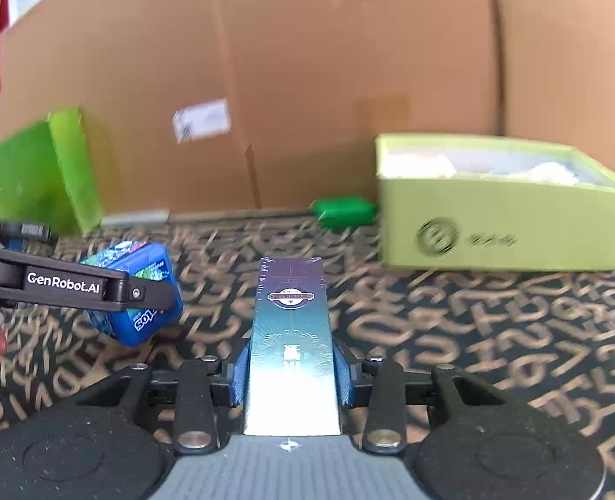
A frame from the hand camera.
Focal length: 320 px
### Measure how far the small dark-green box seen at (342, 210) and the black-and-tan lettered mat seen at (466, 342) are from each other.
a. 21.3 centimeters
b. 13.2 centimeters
a

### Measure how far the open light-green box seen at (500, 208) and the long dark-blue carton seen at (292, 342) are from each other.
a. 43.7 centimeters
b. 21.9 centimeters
b

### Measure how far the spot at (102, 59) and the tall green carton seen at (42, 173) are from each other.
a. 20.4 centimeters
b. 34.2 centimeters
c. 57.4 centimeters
a

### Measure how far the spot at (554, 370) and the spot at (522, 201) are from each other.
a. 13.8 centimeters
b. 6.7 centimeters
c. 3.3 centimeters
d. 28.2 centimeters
a

